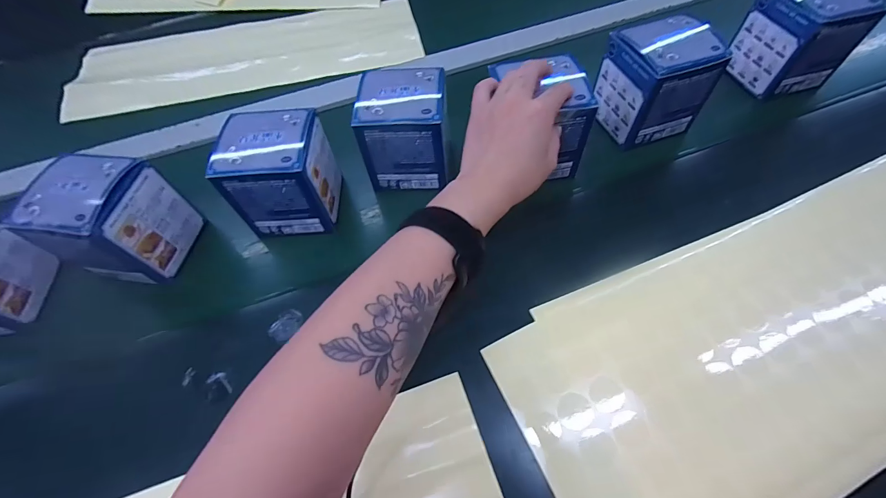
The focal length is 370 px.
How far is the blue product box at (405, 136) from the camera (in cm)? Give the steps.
Edges: (399, 68), (399, 190)
Physical span ~ 12.4 cm
Span in the image = 190 - 68 = 122 px
Depth = focal length * physical span / span in the image = 370 * 12.4 / 122 = 37.6 cm
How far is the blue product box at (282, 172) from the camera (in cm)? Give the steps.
Edges: (205, 174), (341, 174)
Physical span ~ 13.1 cm
Span in the image = 341 - 205 = 136 px
Depth = focal length * physical span / span in the image = 370 * 13.1 / 136 = 35.6 cm
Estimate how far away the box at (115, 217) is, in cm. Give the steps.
Edges: (36, 175), (184, 260)
Physical span ~ 15.5 cm
Span in the image = sqrt((184 - 36)**2 + (260 - 175)**2) = 171 px
Depth = focal length * physical span / span in the image = 370 * 15.5 / 171 = 33.5 cm
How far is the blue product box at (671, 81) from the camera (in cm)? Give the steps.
Edges: (596, 81), (719, 81)
Physical span ~ 12.9 cm
Span in the image = 719 - 596 = 123 px
Depth = focal length * physical span / span in the image = 370 * 12.9 / 123 = 38.8 cm
